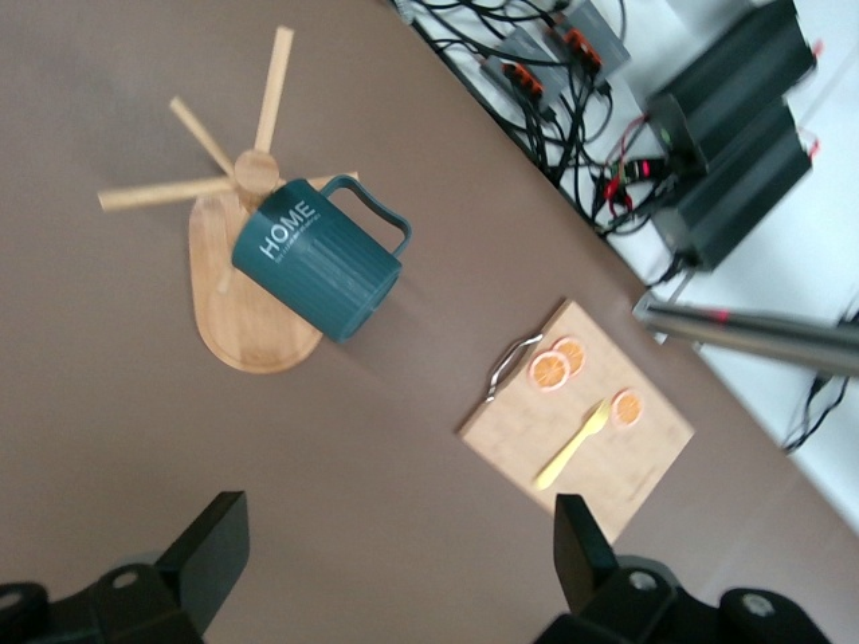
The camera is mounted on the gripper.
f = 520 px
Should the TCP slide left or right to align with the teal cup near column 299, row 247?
left
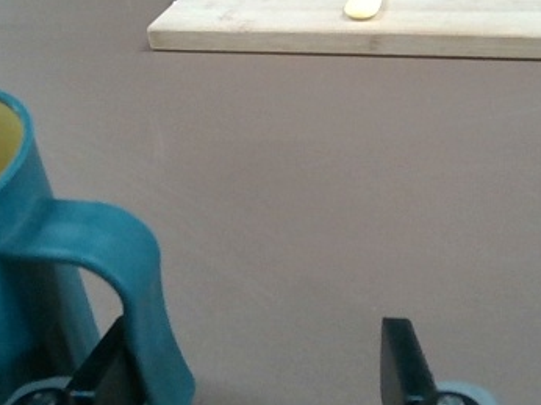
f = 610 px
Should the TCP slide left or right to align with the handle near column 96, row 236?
left
